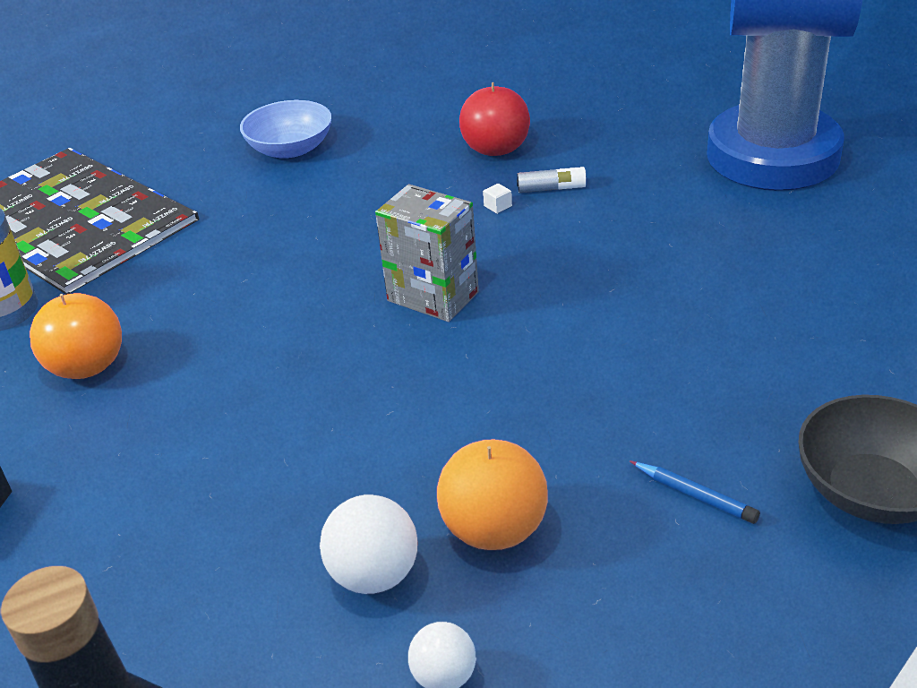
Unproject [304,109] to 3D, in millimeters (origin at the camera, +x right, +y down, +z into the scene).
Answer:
(-179, -273, 1284)

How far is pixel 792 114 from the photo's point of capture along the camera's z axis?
1.101 metres

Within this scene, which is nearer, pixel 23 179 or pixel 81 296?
pixel 81 296

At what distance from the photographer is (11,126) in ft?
4.446

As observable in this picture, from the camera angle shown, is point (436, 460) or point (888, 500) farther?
point (436, 460)

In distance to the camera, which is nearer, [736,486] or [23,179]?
[736,486]

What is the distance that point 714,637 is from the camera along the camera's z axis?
72.0 cm

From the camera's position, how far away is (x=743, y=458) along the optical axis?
842 mm

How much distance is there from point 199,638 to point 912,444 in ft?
1.748

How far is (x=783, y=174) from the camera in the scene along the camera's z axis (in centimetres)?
111.1

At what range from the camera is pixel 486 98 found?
3.867ft

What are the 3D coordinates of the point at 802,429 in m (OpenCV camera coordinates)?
(0.251, 0.062, 0.806)

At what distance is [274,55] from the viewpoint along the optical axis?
1.463 metres

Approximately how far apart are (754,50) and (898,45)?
0.389m

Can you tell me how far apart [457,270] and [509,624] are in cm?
35.1

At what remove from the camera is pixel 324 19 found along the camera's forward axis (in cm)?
154.7

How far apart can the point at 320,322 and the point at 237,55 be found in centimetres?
61.1
